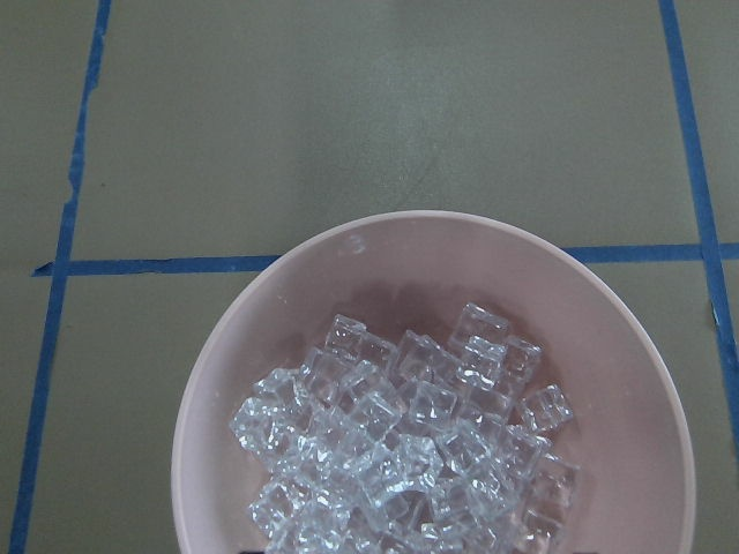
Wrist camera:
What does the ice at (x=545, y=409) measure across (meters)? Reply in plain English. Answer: The estimated width of the ice at (x=545, y=409) is 0.025 meters.
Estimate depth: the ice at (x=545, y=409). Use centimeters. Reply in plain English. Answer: The ice at (x=545, y=409) sits 27.3 centimeters from the camera.
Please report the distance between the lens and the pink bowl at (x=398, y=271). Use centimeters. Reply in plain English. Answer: From the viewpoint of this photo, the pink bowl at (x=398, y=271) is 27.0 centimeters away.
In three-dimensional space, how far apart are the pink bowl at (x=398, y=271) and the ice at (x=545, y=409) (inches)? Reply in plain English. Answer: Between the pink bowl at (x=398, y=271) and the ice at (x=545, y=409), the distance is 4.0 inches.
